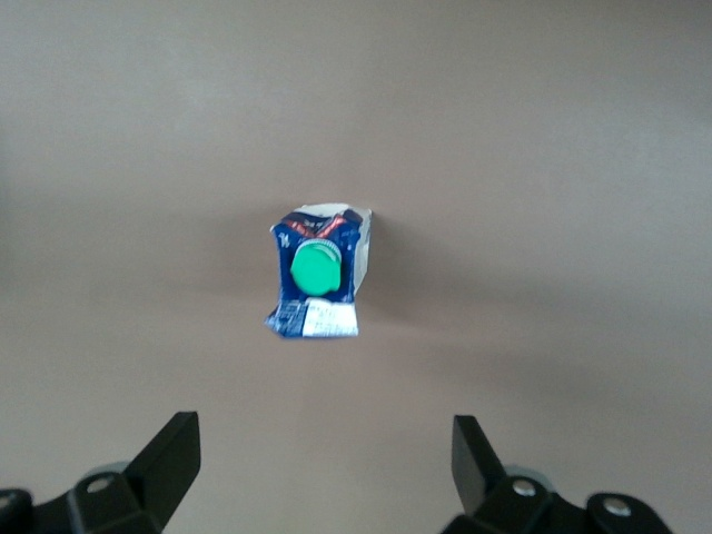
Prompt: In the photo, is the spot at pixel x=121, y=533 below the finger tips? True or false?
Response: True.

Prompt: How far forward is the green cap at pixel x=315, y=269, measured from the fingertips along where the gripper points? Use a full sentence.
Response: To be level with the green cap at pixel x=315, y=269, the gripper must still advance 114 mm.

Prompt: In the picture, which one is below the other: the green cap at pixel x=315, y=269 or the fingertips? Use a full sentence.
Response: In the picture, the fingertips are below the green cap at pixel x=315, y=269.

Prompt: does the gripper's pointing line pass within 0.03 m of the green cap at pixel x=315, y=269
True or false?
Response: False

